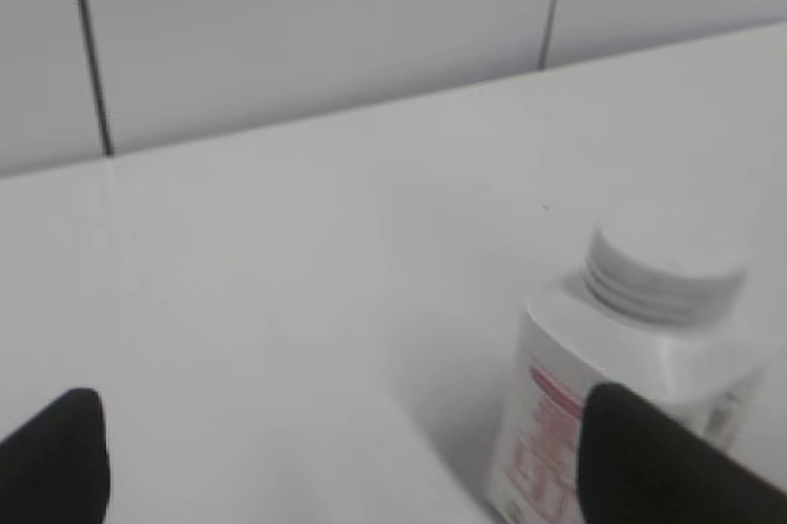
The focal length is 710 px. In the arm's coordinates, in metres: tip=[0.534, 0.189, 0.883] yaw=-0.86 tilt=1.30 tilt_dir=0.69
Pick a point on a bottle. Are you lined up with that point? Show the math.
Bottle: pixel (642, 320)
Spot straight below the gripper: below the image
Error right in the image ≈ 0.096 m
Error up in the image ≈ 0.084 m
Image right, in the arm's axes = (cos(yaw), sin(yaw)) = (cos(-0.86), sin(-0.86)) = (0.652, -0.758)
Image up, in the arm's axes = (-sin(yaw), cos(yaw)) = (0.758, 0.652)
Move = error right * image right + error up * image up = 0.096 * (0.652, -0.758) + 0.084 * (0.758, 0.652) = (0.126, -0.018) m
Target = tip + move = (0.534, 0.189) + (0.126, -0.018) = (0.660, 0.171) m
Distance to move = sqrt(0.126^2 + (-0.018)^2) = 0.127 m
Lined up (within 0.02 m)? 0.127 >= 0.02, so no
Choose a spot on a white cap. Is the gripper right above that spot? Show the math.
White cap: pixel (665, 265)
Spot straight below the gripper: below the image
Error right in the image ≈ 0.099 m
Error up in the image ≈ 0.089 m
Image right, in the arm's axes = (cos(yaw), sin(yaw)) = (cos(-0.86), sin(-0.86)) = (0.652, -0.758)
Image up, in the arm's axes = (-sin(yaw), cos(yaw)) = (0.758, 0.652)
Move = error right * image right + error up * image up = 0.099 * (0.652, -0.758) + 0.089 * (0.758, 0.652) = (0.132, -0.017) m
Target = tip + move = (0.534, 0.189) + (0.132, -0.017) = (0.666, 0.172) m
Distance to move = sqrt(0.132^2 + (-0.017)^2) = 0.133 m
Lined up (within 0.02 m)? 0.133 >= 0.02, so no
